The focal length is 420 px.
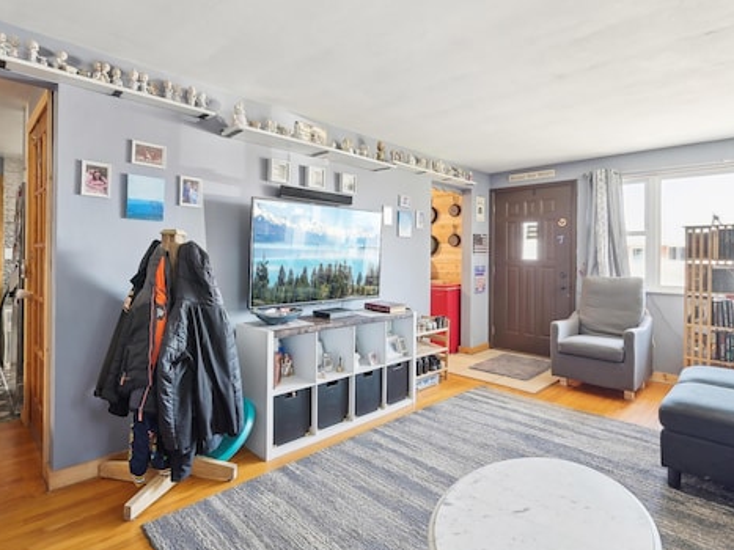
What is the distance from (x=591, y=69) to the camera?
2.51 meters

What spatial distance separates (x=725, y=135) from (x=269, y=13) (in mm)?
4240

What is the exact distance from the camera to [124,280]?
90.8 inches

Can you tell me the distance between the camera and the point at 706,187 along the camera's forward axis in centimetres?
431

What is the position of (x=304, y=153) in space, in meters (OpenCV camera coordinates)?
(-0.49, -0.93, 3.15)

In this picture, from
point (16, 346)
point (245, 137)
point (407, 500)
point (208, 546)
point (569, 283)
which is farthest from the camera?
point (569, 283)

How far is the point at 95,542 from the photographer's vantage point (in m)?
1.76

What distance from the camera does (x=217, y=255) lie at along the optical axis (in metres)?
2.71

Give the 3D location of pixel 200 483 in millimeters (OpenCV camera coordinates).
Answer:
(-889, 1096, 2251)

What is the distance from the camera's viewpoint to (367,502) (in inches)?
83.3

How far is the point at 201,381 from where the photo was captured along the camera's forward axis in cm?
200

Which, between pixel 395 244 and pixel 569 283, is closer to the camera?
pixel 395 244

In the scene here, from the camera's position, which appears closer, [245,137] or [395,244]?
[245,137]

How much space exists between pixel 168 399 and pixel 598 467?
2343 mm

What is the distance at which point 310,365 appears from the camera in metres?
2.81

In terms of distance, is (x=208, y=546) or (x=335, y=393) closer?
(x=208, y=546)

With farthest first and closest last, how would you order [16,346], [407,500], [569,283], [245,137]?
[569,283] → [16,346] → [245,137] → [407,500]

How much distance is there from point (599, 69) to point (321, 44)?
1646 millimetres

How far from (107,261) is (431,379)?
2867mm

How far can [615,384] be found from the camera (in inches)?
148

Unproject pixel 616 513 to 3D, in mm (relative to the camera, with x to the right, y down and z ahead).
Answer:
(749, 714, 1353)

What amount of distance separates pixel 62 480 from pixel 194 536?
90 centimetres

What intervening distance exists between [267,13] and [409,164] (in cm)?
230
